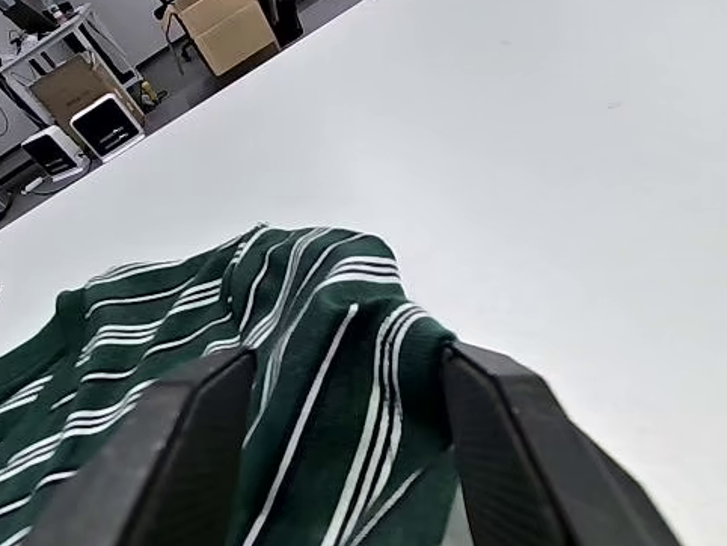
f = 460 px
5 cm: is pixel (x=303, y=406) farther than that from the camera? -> Yep.
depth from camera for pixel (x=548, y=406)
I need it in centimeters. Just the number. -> 6.9
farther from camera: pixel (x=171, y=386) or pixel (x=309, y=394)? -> pixel (x=309, y=394)
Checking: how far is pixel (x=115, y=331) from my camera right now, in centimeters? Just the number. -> 22.2
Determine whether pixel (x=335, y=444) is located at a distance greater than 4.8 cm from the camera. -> Yep.
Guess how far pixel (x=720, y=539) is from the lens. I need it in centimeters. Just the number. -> 8.5
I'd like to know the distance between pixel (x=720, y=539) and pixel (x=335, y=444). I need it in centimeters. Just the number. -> 7.9
